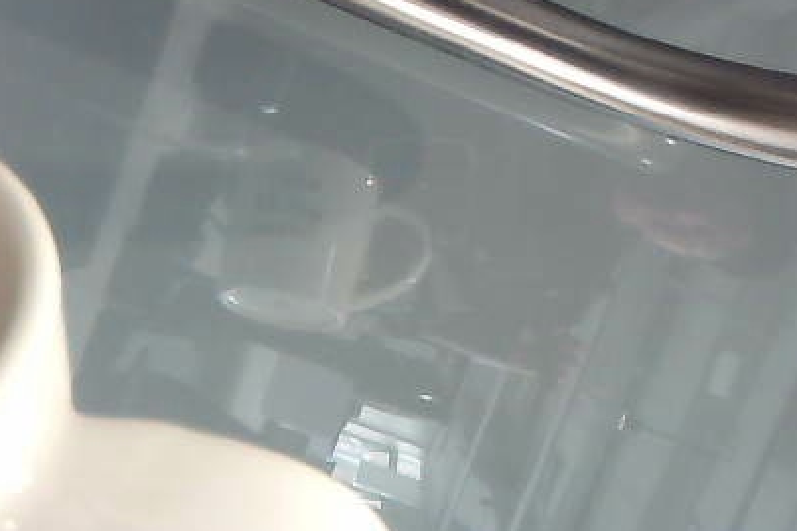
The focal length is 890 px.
To pick up the mug near column 302, row 216, how wide is it across in cm? Answer in JSON.
Answer:
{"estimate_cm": 8}
How far from the camera would you say the mug near column 302, row 216 is in cm? Answer in JSON.
Answer:
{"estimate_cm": 33}
